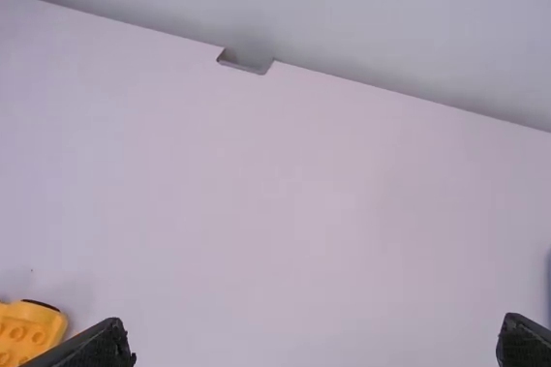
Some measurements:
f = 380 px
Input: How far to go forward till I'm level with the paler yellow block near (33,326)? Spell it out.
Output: twelve centimetres
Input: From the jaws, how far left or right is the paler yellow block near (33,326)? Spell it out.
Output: left nineteen centimetres
